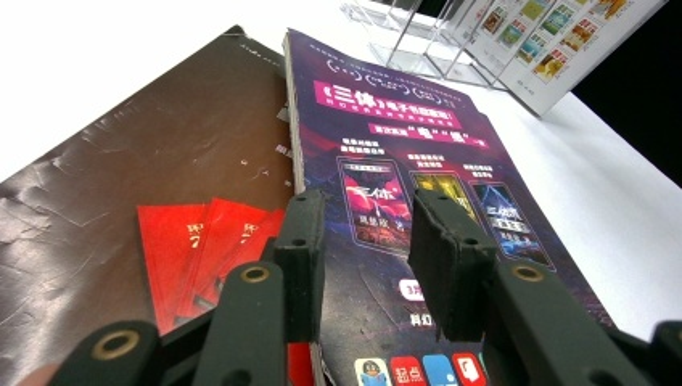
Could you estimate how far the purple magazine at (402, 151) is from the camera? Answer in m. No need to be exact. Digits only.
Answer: 0.22
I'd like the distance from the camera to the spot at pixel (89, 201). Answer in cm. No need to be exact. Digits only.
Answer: 14
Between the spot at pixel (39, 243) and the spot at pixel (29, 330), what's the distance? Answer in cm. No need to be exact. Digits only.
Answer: 3
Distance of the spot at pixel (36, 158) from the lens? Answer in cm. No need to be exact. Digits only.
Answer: 14
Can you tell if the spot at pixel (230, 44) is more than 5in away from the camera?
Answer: yes
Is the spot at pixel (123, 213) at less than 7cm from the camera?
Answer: no
